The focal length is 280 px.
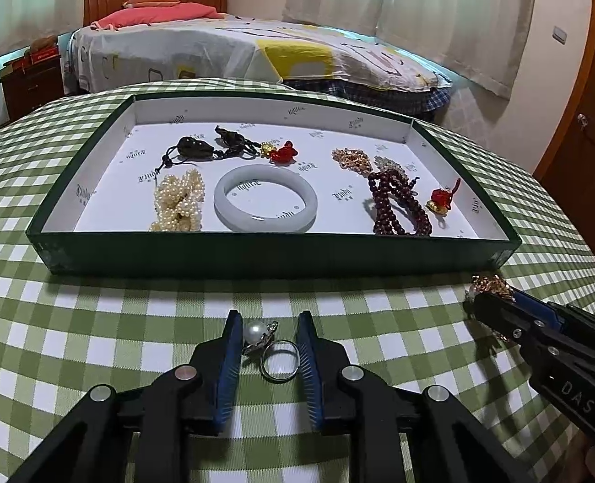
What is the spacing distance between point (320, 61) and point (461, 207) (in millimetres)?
481

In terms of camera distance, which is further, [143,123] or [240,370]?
[143,123]

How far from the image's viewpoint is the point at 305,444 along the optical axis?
0.09 meters

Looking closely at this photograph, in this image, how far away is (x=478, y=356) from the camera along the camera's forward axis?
137 mm

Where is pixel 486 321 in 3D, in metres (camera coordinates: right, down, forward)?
(0.114, 0.046, 0.135)

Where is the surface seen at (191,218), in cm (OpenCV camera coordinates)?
(-5.8, -1.3, 14.9)

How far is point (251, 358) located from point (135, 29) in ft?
3.88

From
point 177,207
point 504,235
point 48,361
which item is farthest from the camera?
point 504,235

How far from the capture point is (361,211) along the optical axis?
0.674ft

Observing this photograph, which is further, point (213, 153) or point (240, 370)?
point (213, 153)

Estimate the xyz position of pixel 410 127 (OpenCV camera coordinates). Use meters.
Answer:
(0.145, -0.143, 0.315)

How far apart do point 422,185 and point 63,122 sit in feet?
1.44

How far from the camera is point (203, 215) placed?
0.17 metres

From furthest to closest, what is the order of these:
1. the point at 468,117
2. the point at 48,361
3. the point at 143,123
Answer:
the point at 468,117 > the point at 143,123 > the point at 48,361

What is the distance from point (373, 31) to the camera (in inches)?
55.36

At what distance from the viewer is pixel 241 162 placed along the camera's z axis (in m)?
0.22

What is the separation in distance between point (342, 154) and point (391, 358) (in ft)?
0.63

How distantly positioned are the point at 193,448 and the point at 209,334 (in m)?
0.05

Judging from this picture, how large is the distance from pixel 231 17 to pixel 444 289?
8.525ft

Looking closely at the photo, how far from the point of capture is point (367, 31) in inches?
55.26

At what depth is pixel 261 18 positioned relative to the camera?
1.86m

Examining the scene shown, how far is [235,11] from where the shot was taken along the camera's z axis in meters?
1.96
